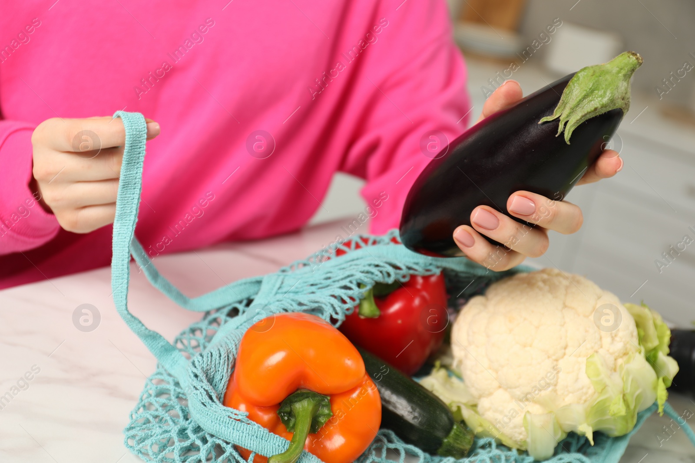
The red bell pepper seen at (x=400, y=320) width?
~8 centimeters
Compute the depth of the eggplant seen at (x=518, y=153) in camera coordinates.
~55 centimeters
Give me the width of the zucchini, please.
~4 centimeters
How wide is the eggplant seen at (x=518, y=153) where the fingers would close on it?
~7 centimeters
How long is the eggplant seen at (x=518, y=153) from one end to the other?
~21 centimeters
Along the viewing direction, how far away is the red bell pepper seen at (x=400, y=320)?
~63 centimeters
